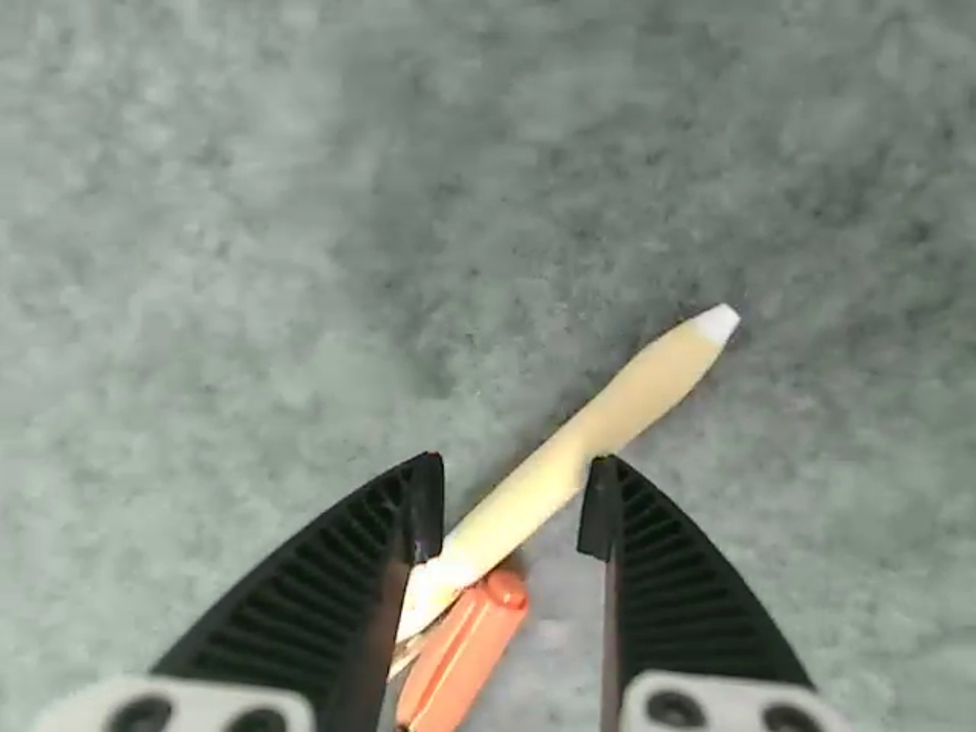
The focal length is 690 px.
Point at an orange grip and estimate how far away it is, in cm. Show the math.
Location: (458, 648)
Edge pixels: (429, 631), (493, 670)
Size in pixels = sqrt((493 - 429)^2 + (670 - 631)^2) = 75 px
Physical size: about 1.6 cm
Depth = focal length * physical size / size in pixels = 690 * 1.6 / 75 = 14.7 cm
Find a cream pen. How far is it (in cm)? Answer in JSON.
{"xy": [612, 410], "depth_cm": 12.9}
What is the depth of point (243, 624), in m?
0.088
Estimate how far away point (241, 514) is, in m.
0.157
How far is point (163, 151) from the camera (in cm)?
13.8
